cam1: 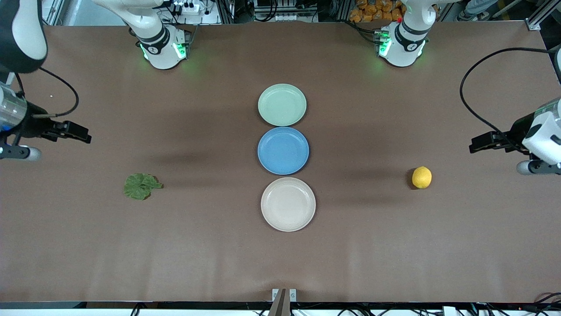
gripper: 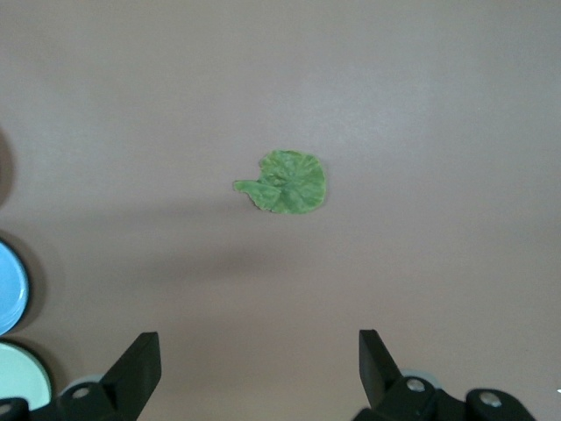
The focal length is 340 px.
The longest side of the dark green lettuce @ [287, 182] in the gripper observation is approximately 15 centimetres.
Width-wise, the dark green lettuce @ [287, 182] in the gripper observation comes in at 10 centimetres.
